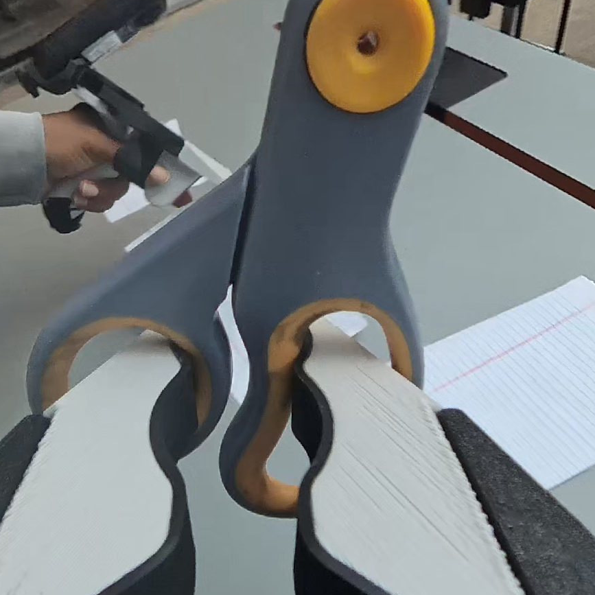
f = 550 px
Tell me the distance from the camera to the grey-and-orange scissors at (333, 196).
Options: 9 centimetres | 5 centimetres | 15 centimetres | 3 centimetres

9 centimetres

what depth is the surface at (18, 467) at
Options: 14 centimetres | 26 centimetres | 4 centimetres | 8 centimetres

8 centimetres

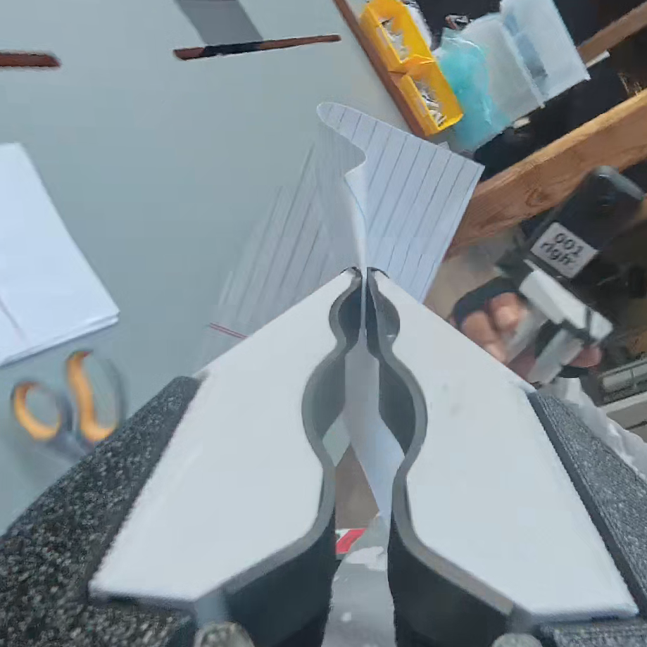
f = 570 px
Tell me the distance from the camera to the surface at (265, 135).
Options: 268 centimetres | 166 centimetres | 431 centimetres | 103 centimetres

103 centimetres

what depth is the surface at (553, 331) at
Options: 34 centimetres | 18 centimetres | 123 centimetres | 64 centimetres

34 centimetres

